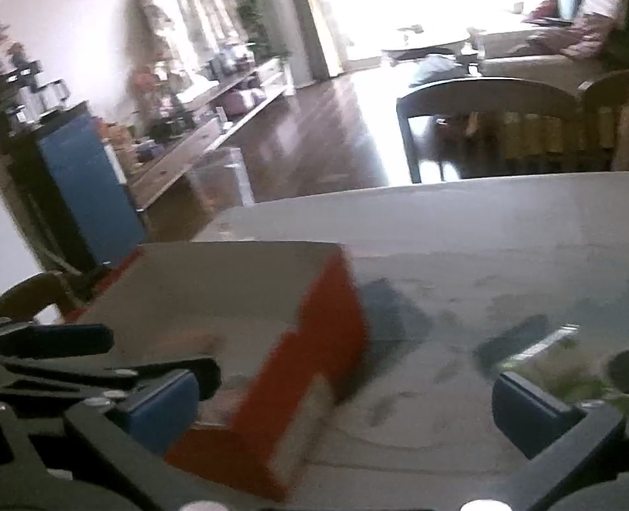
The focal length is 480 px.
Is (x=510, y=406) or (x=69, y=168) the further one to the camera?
(x=69, y=168)

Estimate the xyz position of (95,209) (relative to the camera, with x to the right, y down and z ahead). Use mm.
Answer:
(-1177, -251, 2383)

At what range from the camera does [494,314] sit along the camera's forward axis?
0.456m

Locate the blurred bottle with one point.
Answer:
(540,350)

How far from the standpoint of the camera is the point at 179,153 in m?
3.089

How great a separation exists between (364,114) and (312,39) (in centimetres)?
160.4

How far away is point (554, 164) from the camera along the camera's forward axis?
155.8 centimetres

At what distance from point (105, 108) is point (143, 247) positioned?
9.237 ft

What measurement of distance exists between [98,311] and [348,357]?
0.288 meters

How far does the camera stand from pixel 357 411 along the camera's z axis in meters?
0.410

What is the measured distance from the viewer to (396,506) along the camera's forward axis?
0.320 metres

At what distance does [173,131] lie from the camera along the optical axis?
324.6cm

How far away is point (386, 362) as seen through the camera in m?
0.449

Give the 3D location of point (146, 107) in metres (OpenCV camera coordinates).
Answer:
(-1.243, -1.081, 3.260)

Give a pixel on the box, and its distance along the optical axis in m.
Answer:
[319,340], 0.396 m

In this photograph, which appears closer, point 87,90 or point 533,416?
point 533,416

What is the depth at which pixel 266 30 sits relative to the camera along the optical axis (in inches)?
177.91

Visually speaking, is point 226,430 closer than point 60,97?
Yes

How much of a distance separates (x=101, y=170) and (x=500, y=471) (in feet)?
8.420
